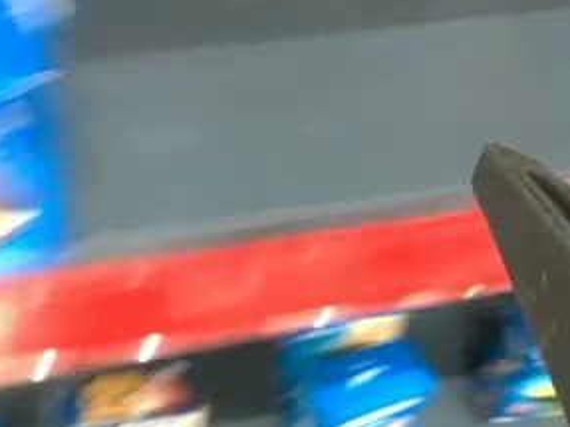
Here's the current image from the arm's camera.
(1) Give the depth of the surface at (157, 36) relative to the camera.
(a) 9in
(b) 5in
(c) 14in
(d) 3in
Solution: (c) 14in
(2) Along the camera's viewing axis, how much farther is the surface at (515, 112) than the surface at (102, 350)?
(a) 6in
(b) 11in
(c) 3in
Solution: (c) 3in
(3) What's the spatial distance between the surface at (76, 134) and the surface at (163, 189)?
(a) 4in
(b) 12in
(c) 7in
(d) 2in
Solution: (d) 2in
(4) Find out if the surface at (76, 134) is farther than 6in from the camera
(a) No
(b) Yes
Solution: (b) Yes
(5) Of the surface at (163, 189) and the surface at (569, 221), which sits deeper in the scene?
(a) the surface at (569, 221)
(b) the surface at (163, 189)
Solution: (b) the surface at (163, 189)
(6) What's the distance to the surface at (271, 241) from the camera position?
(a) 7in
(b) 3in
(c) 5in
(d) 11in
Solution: (d) 11in
